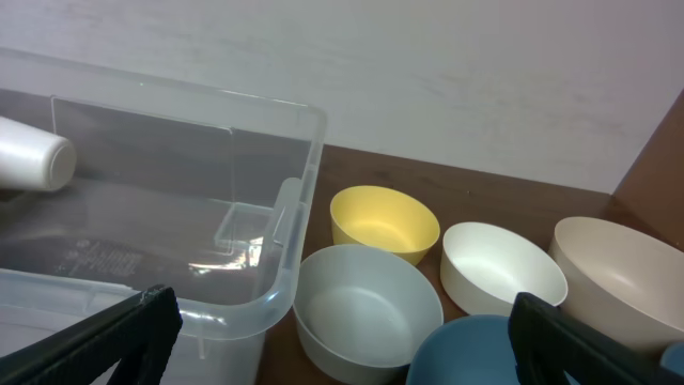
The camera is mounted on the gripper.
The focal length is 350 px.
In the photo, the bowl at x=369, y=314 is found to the right of the gripper.
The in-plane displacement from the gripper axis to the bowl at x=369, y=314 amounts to 2.6 centimeters right and 15.3 centimeters down.
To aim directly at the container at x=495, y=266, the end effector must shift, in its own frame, down.
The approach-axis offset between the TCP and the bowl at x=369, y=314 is 15.9 centimeters.
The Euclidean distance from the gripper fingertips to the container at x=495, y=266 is 34.2 centimeters.
